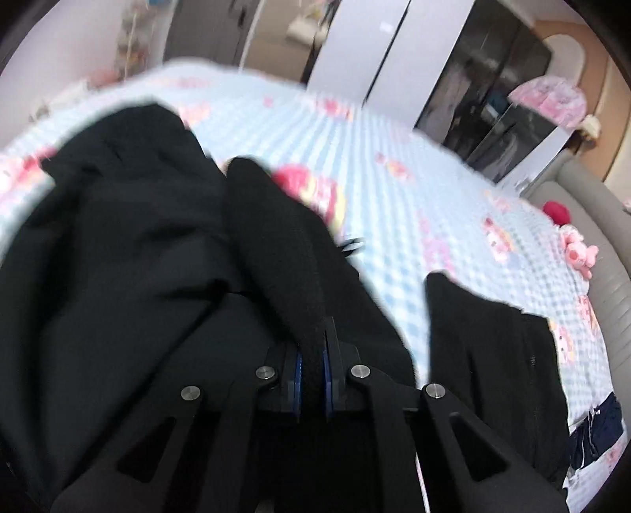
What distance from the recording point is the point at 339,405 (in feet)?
0.231

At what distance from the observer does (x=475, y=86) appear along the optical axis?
111.1 cm

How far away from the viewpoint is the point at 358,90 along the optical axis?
135.5 centimetres

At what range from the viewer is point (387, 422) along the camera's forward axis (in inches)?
2.26

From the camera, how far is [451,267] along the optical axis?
1.189 ft

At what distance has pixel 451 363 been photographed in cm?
23.7

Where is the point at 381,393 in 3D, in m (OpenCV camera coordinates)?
(0.023, 0.043, 0.071)

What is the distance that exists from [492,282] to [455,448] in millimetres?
460

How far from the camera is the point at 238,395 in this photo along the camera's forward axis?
68 mm

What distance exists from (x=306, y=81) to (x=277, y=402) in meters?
1.772

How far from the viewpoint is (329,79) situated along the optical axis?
1294 millimetres

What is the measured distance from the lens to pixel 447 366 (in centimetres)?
23.4

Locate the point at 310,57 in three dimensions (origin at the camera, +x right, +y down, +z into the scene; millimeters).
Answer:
(-8, -1354, 1169)

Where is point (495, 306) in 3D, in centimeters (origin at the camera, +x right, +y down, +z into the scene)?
(29.6, 6.7, 30.4)
